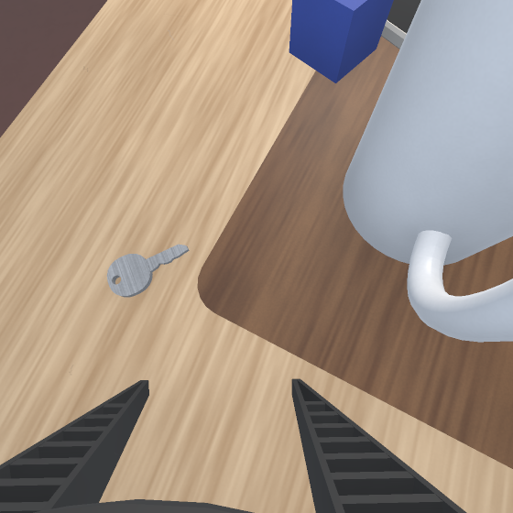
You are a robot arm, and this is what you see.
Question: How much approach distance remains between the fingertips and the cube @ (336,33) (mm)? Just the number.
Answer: 51

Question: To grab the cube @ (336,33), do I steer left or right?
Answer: right

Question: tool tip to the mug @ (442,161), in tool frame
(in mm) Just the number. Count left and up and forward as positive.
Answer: [-59, +75, -23]

